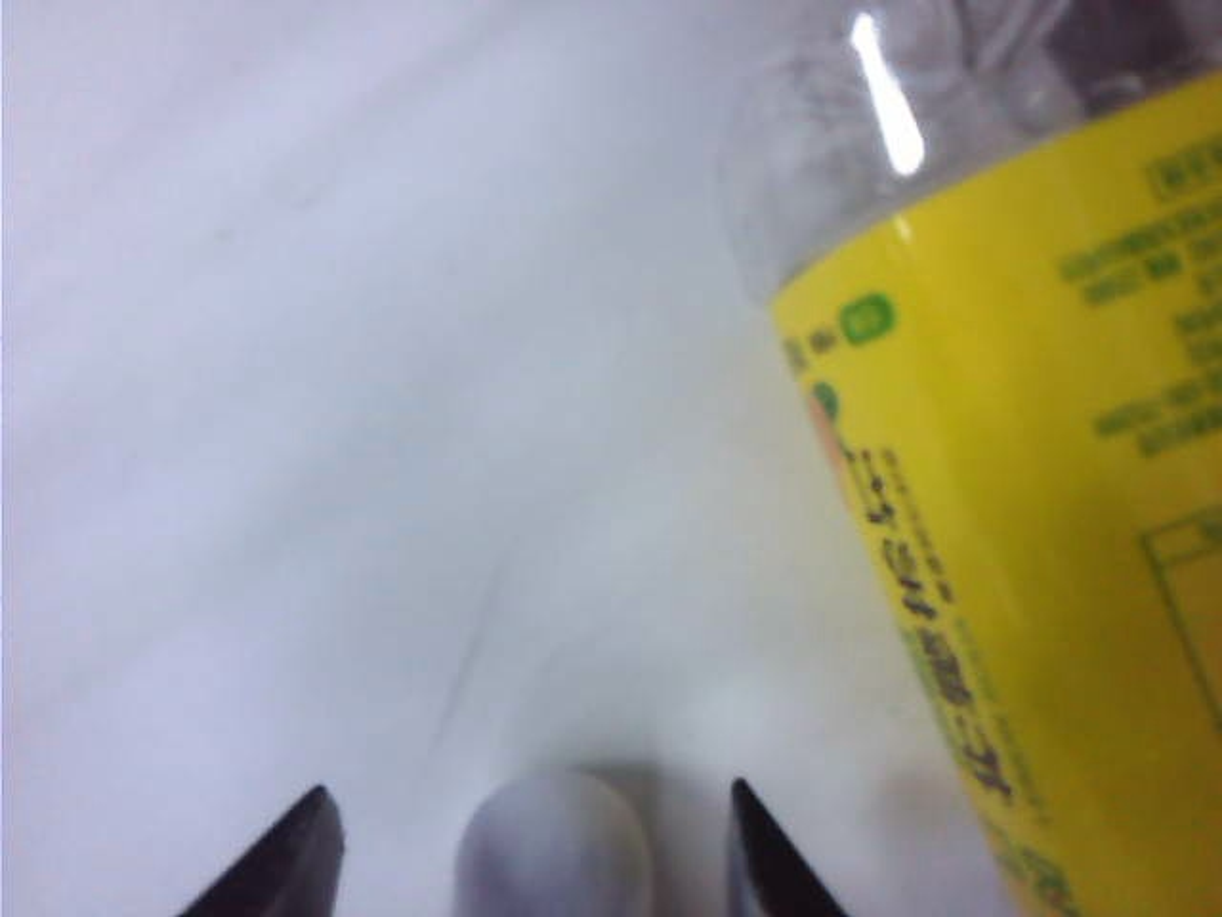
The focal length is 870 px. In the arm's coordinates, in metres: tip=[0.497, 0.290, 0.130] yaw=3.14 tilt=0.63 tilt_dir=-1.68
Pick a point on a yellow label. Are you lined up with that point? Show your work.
Yellow label: at (1041, 497)
Spot straight below the gripper: (546, 720)
Error right in the picture ≈ 0.046 m
Error up in the picture ≈ 0.033 m
Picture right, in the arm's axes = (cos(yaw), sin(yaw)) = (cos(3.14), sin(3.14)) = (-1.000, 0.002)
Picture up, in the arm's axes = (-sin(yaw), cos(yaw)) = (-0.002, -1.000)
Move = error right × picture right + error up × picture up = 0.046 × (-1.000, 0.002) + 0.033 × (-0.002, -1.000) = (-0.046, -0.033) m
Target = tip + move = (0.497, 0.290) + (-0.046, -0.033) = (0.451, 0.257) m
Length of the move = √((-0.046)² + (-0.033)²) = 0.057 m
Lined up (within 0.02 m)? 0.057 ≥ 0.02, so no
